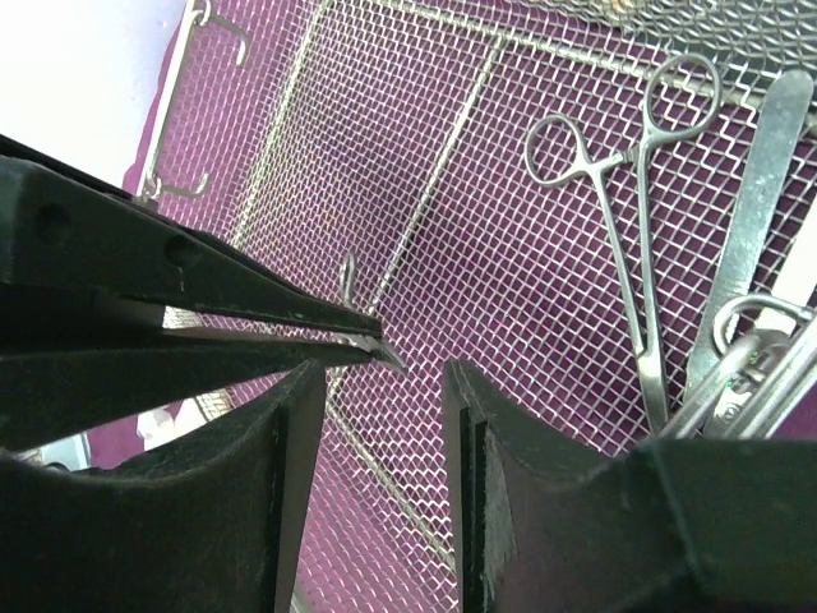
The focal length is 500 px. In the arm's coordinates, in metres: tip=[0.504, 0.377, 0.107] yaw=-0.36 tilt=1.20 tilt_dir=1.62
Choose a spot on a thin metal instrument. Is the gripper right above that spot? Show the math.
Thin metal instrument: at (787, 101)
Going straight down, the gripper lands at: (518, 372)
Offset right in the image ≈ 0.097 m
Offset up in the image ≈ 0.078 m
Image right, in the arm's axes = (cos(yaw), sin(yaw)) = (cos(-0.36), sin(-0.36)) = (0.936, -0.352)
Image up, in the arm's axes = (-sin(yaw), cos(yaw)) = (0.352, 0.936)
Move = offset right × image right + offset up × image up = 0.097 × (0.936, -0.352) + 0.078 × (0.352, 0.936) = (0.118, 0.039) m
New position = tip + move = (0.504, 0.377) + (0.118, 0.039) = (0.622, 0.416) m
Distance to move = √(0.118² + 0.039²) = 0.124 m
Lined up (within 0.02 m)? 0.124 ≥ 0.02, so no
